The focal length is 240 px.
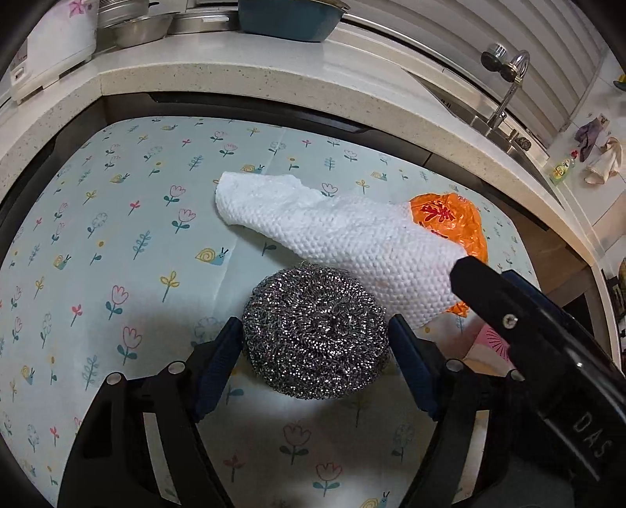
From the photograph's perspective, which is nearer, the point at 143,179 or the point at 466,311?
the point at 466,311

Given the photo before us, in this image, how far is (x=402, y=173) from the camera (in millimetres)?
266

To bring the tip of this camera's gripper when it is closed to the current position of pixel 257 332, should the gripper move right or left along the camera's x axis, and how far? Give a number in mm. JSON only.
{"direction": "left", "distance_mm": 25}

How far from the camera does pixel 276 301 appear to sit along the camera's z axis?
0.354ft

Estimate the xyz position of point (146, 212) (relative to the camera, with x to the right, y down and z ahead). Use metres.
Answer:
(-0.131, -0.032, 0.153)

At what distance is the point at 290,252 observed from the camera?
16.6 cm

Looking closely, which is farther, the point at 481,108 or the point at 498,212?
the point at 481,108

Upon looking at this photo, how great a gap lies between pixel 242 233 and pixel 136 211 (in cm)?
9.3

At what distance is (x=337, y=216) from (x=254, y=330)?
77 mm

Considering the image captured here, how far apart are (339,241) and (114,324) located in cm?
14.6

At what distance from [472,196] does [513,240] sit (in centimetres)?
9.8

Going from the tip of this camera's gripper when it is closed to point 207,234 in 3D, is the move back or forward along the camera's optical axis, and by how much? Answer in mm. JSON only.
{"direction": "forward", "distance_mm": 27}

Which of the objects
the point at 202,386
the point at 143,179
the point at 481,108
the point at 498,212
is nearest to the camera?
the point at 202,386

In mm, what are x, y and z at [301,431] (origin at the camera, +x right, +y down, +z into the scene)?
(-7, 96, 104)

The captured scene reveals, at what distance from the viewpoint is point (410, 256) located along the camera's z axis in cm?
11.9

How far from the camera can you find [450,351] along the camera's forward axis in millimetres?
152

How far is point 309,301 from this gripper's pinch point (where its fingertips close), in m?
0.025

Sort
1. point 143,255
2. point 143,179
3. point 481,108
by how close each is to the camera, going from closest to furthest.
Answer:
point 143,255 → point 143,179 → point 481,108

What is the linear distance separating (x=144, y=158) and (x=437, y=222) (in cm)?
28.0

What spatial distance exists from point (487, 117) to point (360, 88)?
0.827 m

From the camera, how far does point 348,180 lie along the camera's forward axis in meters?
0.227

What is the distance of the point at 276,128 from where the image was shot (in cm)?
25.4

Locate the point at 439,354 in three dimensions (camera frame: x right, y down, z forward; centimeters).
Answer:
(5.1, 4.0, 8.1)

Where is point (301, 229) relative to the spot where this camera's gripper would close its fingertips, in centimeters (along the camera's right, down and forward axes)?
(-0.7, -4.8, 0.4)

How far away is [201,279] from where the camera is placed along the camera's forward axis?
13.9cm

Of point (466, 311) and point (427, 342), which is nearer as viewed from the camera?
point (427, 342)

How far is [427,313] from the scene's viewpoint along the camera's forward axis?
0.403 feet
